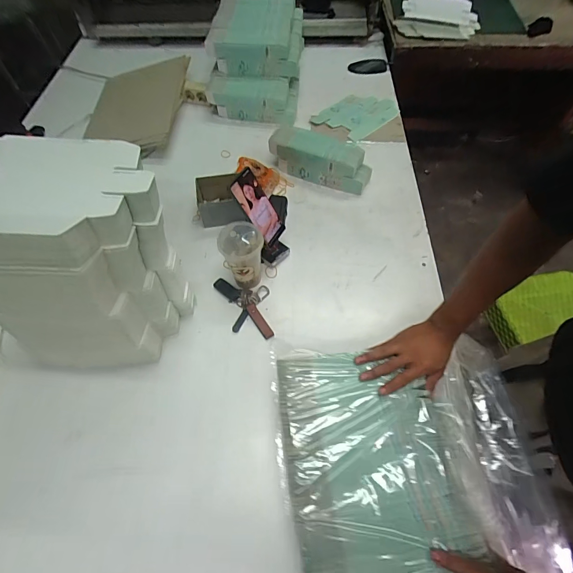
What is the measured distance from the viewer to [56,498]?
1.886 feet

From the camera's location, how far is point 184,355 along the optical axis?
70.0 centimetres

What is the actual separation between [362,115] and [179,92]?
2.026ft

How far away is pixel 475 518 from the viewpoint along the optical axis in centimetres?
48.4

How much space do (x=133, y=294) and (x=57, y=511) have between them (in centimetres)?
37.1

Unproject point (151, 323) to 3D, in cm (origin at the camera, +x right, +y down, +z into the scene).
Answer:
(-24.7, 6.8, 64.3)

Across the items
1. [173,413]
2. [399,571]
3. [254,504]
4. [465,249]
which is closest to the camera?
[399,571]

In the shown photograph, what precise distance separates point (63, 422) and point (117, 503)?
18.6 centimetres

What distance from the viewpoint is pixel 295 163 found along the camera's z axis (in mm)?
924

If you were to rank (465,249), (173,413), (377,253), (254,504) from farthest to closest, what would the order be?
(465,249) > (377,253) > (173,413) > (254,504)

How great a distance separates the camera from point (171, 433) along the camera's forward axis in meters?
0.62

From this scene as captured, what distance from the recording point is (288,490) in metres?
0.50

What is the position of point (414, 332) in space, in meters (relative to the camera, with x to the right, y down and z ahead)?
(0.218, 0.079, 0.600)

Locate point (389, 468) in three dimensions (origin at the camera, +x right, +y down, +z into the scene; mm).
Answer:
(150, 265, 509)

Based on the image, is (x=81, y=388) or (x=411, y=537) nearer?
(x=411, y=537)

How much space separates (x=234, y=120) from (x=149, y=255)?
74.1 centimetres

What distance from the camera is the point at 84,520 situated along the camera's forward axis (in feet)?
1.82

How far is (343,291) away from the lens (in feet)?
2.59

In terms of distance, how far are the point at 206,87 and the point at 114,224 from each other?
0.82m

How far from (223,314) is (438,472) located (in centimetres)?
47.7

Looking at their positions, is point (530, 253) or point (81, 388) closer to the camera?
point (530, 253)

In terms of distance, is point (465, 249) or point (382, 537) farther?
point (465, 249)

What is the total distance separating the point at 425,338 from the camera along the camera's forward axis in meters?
0.57
